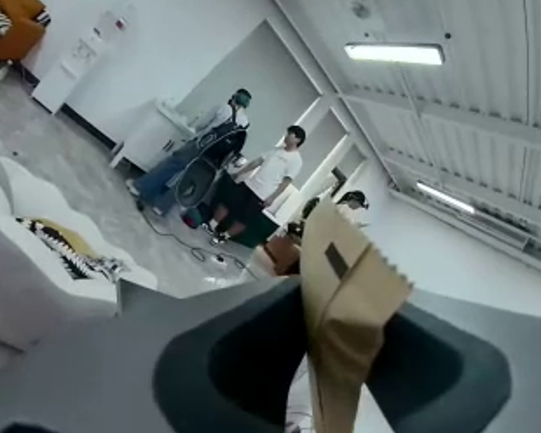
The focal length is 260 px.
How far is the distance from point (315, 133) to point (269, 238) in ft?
6.033

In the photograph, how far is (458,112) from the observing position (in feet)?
7.508

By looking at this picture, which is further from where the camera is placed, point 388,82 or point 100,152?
point 388,82

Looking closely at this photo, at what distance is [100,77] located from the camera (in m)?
2.383

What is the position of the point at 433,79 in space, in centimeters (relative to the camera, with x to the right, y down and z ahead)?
(172.5, -142.7, 219.3)

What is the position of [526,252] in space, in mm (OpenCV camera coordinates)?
(4398, 909, 3416)

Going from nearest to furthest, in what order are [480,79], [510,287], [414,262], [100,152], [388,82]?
[480,79], [100,152], [388,82], [510,287], [414,262]

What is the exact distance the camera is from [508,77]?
1.444 metres

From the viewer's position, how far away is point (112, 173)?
2.400 meters

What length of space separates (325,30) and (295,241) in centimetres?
288.9

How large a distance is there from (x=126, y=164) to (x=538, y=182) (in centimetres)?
489.2

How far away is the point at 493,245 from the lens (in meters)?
3.822

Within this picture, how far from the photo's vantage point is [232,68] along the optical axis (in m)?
2.987

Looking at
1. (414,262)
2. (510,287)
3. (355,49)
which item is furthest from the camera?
(414,262)

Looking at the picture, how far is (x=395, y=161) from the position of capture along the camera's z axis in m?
4.388

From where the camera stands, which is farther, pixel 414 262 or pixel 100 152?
pixel 414 262

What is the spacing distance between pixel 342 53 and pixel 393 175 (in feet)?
9.309

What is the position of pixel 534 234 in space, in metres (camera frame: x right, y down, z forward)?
(4.260, 0.568, 3.098)

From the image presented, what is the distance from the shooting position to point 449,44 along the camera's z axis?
1.644m

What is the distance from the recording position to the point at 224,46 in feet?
9.082

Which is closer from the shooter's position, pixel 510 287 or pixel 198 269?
pixel 198 269

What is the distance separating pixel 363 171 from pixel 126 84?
404.1 centimetres

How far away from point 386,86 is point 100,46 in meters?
3.363
